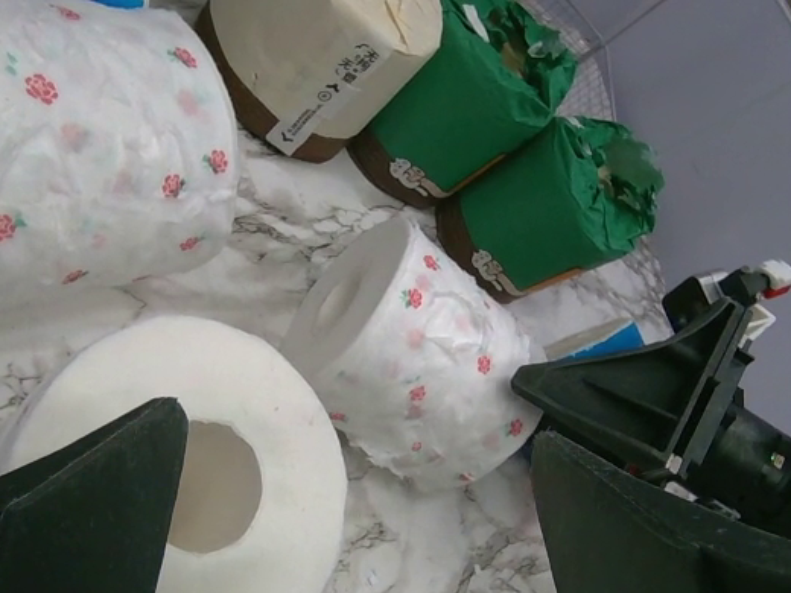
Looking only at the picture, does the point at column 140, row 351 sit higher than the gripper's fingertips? Yes.
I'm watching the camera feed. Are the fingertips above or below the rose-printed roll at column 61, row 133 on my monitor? In the camera image, the fingertips are below the rose-printed roll at column 61, row 133.
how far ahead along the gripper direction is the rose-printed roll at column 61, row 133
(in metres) Still 0.102 m.
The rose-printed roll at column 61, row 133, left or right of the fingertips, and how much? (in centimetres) 9.7 cm left, more or less.
